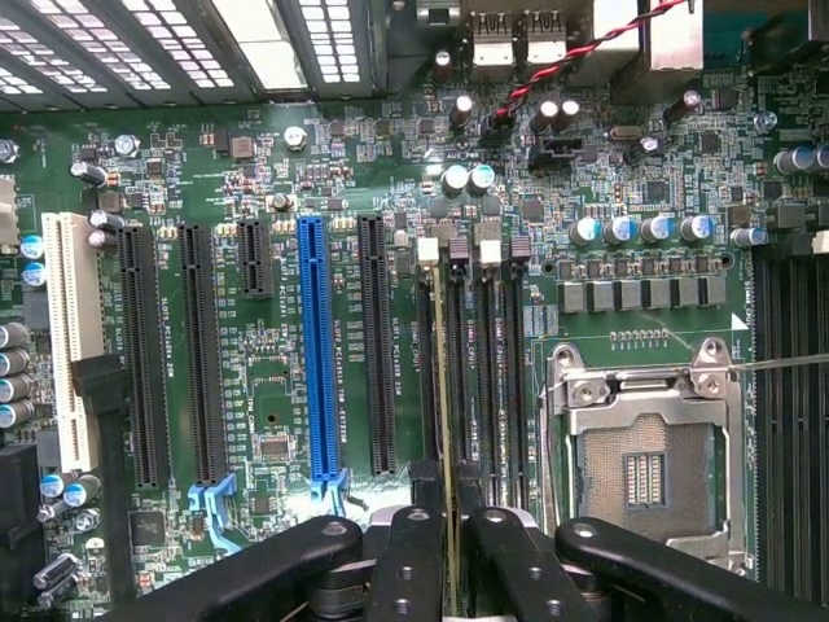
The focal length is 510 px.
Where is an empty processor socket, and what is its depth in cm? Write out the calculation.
Pixel: (644, 468)
Endpoints: (564, 456), (744, 450)
Size in pixels = √((744 - 564)² + (456 - 450)²) = 180 px
Real size ≈ 6.9 cm
Depth = focal length · real size / size in pixels = 510 · 6.9 / 180 = 19.6 cm
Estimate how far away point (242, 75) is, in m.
0.160
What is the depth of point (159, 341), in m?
0.182
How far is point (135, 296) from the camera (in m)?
0.176
